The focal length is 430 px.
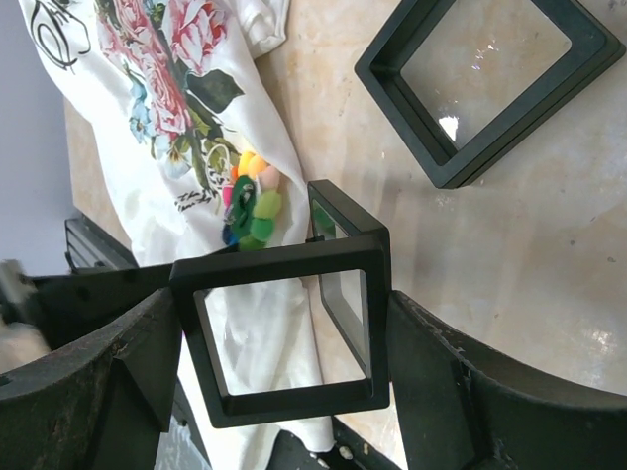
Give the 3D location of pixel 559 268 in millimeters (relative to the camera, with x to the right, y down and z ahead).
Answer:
(90, 12, 159)

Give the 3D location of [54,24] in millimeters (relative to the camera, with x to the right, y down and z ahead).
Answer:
(-236, -192, 378)

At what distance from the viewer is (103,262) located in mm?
597

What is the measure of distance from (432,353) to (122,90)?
15.26 inches

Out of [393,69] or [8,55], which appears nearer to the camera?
[393,69]

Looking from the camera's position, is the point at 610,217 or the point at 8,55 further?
the point at 8,55

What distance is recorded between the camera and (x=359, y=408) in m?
0.155

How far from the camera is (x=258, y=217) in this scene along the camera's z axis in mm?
256

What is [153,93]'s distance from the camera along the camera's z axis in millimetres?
359

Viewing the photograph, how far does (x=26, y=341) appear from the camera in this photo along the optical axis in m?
0.131

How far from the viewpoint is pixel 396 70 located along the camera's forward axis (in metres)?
0.196

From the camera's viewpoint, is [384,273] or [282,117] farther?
[282,117]

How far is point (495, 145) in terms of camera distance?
0.513 feet

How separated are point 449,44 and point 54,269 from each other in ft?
2.727

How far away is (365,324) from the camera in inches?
5.76

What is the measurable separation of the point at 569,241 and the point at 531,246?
0.52 inches

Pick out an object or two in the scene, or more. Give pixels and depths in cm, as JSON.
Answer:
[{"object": "black square frame case", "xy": [285, 405], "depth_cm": 15.5}, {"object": "brooch", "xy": [250, 211], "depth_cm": 26.3}]

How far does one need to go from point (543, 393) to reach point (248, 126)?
0.714 ft
